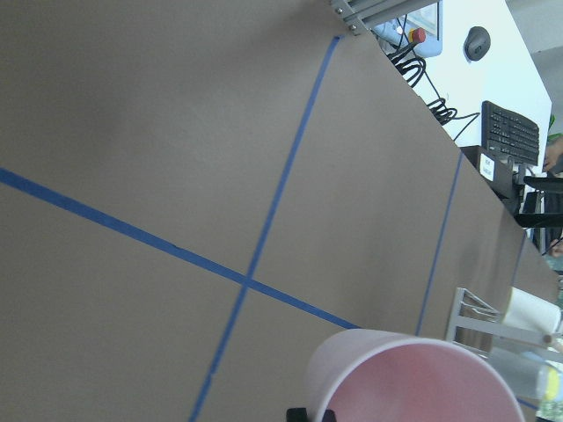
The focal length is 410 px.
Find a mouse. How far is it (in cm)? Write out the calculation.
Location: (478, 41)
Endpoints: (471, 60), (483, 28)
Apparent size = sqrt((483 - 471)**2 + (60 - 28)**2) = 34 px
True size ~ 9.2 cm
Distance = focal length * true size / apparent size = 410 * 9.2 / 34 = 110.9 cm
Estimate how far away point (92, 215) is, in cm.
34.1
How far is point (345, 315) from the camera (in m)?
0.567
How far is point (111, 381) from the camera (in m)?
0.352
